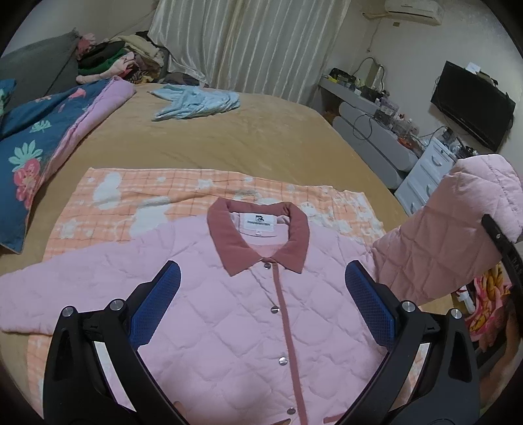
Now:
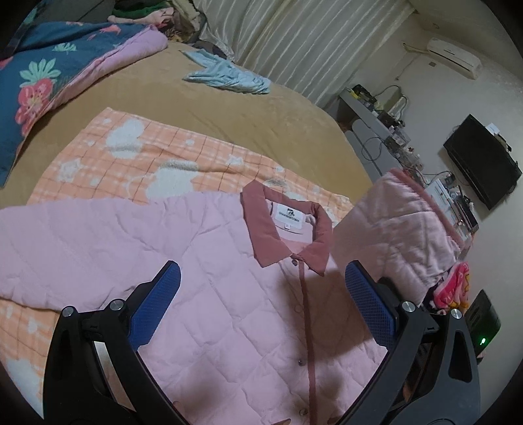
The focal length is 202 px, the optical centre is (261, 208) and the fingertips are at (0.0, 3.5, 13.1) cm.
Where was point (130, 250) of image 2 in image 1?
[117, 280]
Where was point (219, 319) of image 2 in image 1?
[194, 326]
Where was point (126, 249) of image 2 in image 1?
[114, 280]
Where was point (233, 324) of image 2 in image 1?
[207, 330]
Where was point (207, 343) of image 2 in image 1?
[183, 347]
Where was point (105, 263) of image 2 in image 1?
[100, 292]
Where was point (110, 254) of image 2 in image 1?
[103, 284]
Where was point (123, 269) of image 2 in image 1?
[112, 294]
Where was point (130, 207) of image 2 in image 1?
[115, 247]
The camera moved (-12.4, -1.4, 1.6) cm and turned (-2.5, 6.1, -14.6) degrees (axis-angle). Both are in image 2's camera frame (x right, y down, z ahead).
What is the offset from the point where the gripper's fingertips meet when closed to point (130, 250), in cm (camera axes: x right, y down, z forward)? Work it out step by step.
In image 1: (117, 280)
Lens distortion: too large to triangulate
Depth by eye ≈ 23.2 cm
Right of the camera ≈ -18.1 cm
Down from the camera ≈ 5.9 cm
From the fingertips = (right, down, depth) - fingertips = (-18.1, 5.9, 23.2) - (0.0, 3.5, 13.1) = (-18.1, 2.4, 10.1) cm
Would closing now pinch that exact spot? no
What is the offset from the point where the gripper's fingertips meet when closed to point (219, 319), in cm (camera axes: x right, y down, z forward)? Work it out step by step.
In image 1: (194, 326)
Lens distortion: too large to triangulate
Depth by eye ≈ 24.9 cm
Right of the camera ≈ -5.8 cm
Down from the camera ≈ 15.7 cm
From the fingertips = (right, down, depth) - fingertips = (-5.8, 15.7, 24.9) - (0.0, 3.5, 13.1) = (-5.8, 12.2, 11.8) cm
Would closing now pinch that exact spot? no
